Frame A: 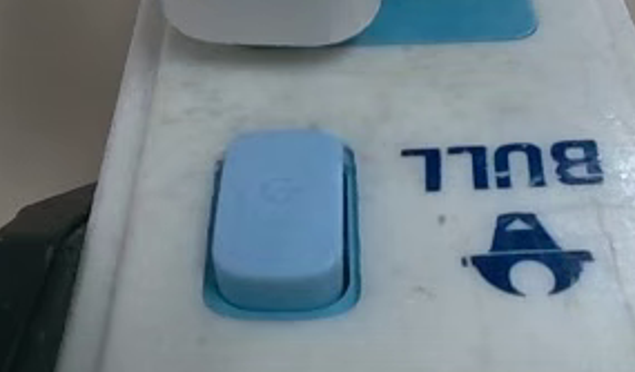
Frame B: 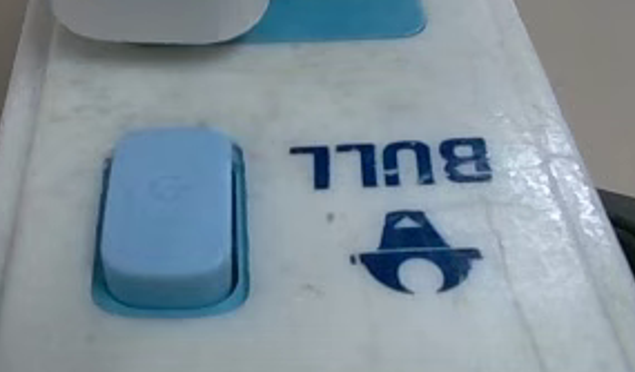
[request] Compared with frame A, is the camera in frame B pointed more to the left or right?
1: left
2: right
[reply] 2
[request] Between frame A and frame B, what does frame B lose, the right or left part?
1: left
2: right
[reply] 1
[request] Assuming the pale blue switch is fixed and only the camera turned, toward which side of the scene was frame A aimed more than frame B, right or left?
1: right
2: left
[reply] 2
